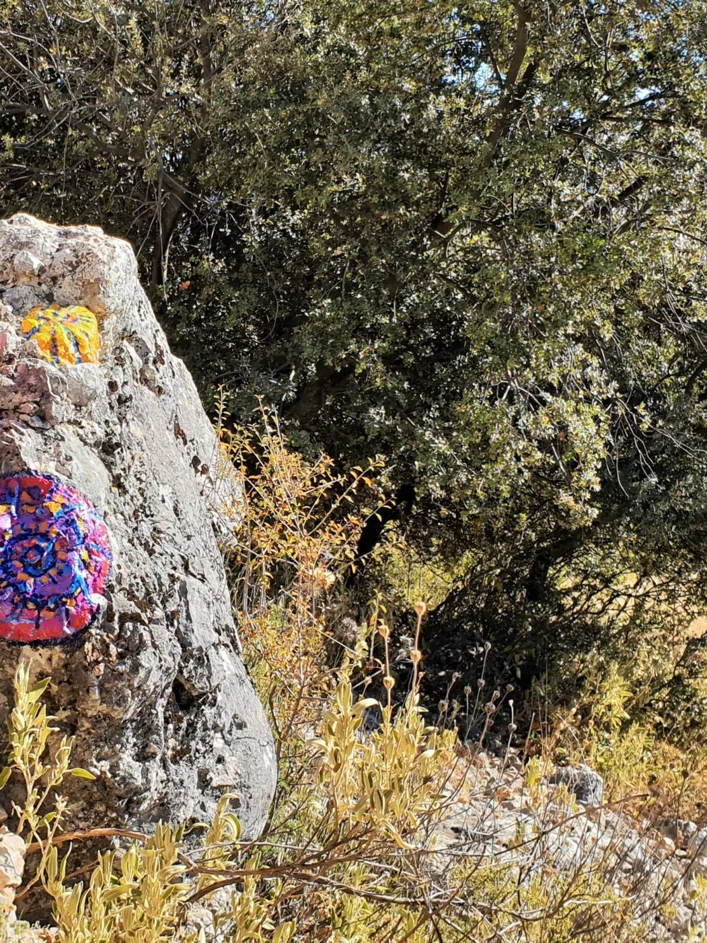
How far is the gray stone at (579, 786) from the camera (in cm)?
497.7
